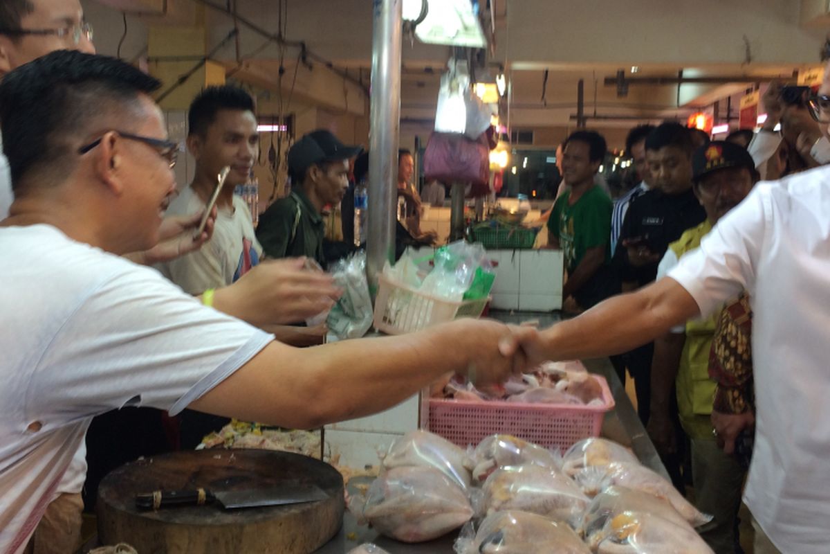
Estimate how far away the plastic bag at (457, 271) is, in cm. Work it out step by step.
Edges: (423, 279), (494, 279)
True span ≈ 23.2 cm
Span in pixels = 494 − 423 = 71 px
Focal length ≈ 690 px
Distance = focal length × true span / span in pixels = 690 × 23.2 / 71 = 225.5 cm
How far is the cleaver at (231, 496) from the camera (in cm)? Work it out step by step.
Edges: (135, 501), (327, 496)
True span ≈ 35.9 cm
Span in pixels = √((327 − 135)² + (501 − 496)²) = 192 px
Distance = focal length × true span / span in pixels = 690 × 35.9 / 192 = 129.0 cm
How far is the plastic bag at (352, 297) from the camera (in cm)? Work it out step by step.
Edges: (342, 258), (353, 338)
True span ≈ 23.0 cm
Span in pixels = √((353 − 342)² + (338 − 258)²) = 81 px
Distance = focal length × true span / span in pixels = 690 × 23.0 / 81 = 195.9 cm
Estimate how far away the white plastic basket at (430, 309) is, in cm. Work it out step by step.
Edges: (375, 297), (479, 317)
True span ≈ 30.1 cm
Span in pixels = √((479 − 375)² + (317 − 297)²) = 106 px
Distance = focal length × true span / span in pixels = 690 × 30.1 / 106 = 195.9 cm
